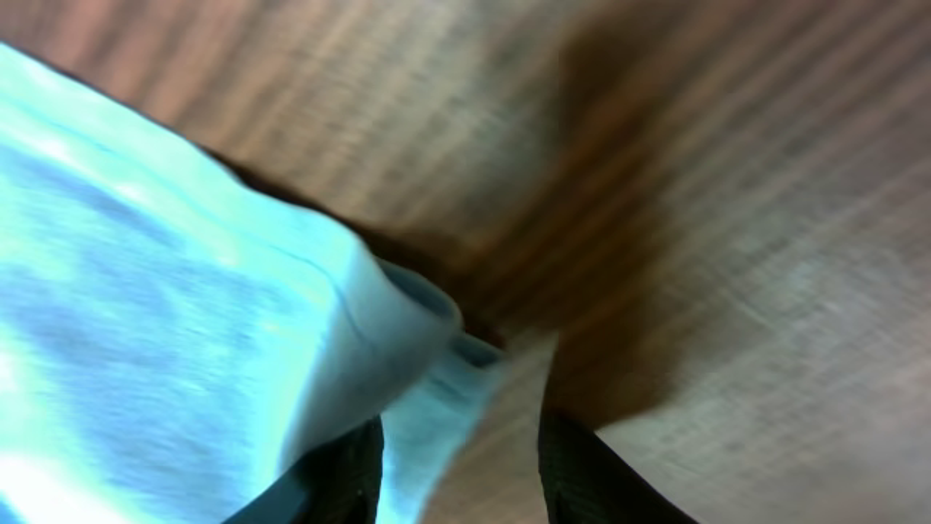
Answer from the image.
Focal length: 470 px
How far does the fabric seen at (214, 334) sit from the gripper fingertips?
Approx. 0.054 m
